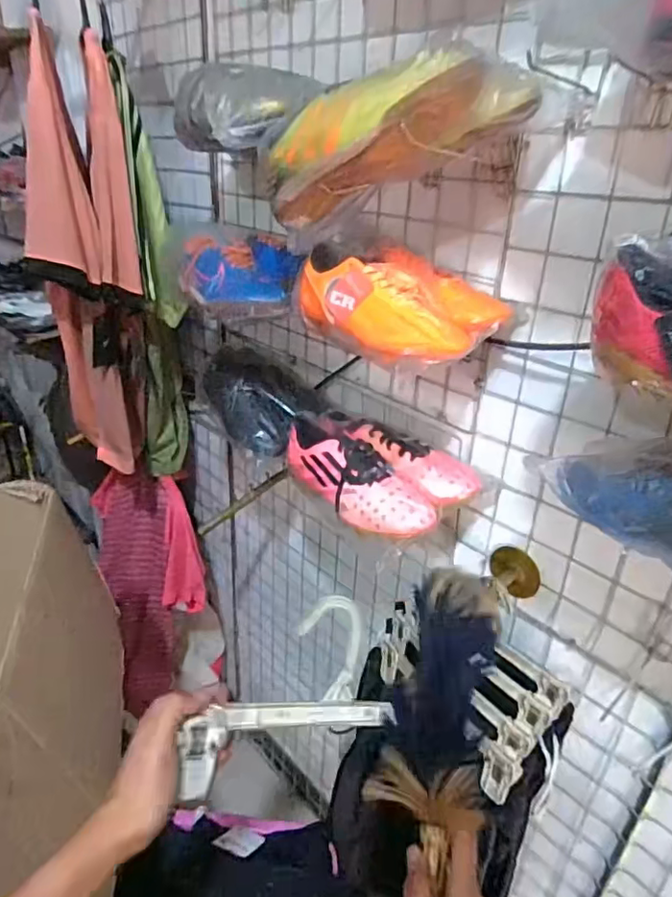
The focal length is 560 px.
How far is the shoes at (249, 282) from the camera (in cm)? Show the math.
Endpoints: (182, 271), (300, 271)
Actual span ≈ 16.7 cm
Span in the image = 300 − 182 = 118 px
Distance = focal length × actual span / span in the image = 560 × 16.7 / 118 = 79.3 cm
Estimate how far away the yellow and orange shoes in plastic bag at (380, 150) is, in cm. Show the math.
Endpoints: (276, 221), (531, 73)
Actual span ≈ 29.4 cm
Span in the image = √((531 − 276)² + (221 − 73)²) = 295 px
Distance = focal length × actual span / span in the image = 560 × 29.4 / 295 = 55.8 cm
